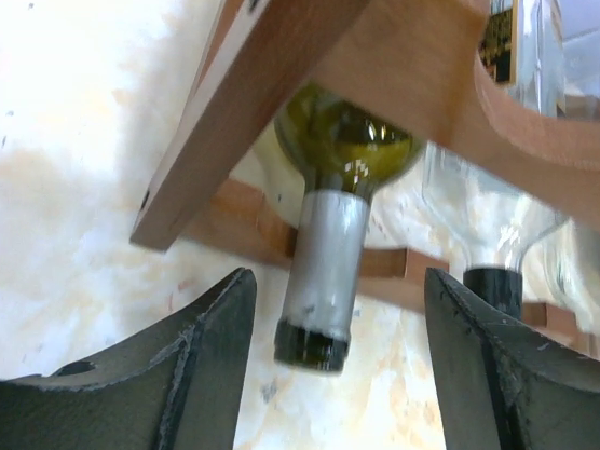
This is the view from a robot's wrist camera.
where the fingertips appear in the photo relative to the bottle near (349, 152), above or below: below
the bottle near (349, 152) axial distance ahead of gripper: 56 millimeters
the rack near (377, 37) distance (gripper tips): 80 millimeters
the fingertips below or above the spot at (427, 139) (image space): below
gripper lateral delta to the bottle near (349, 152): 4 millimeters to the right
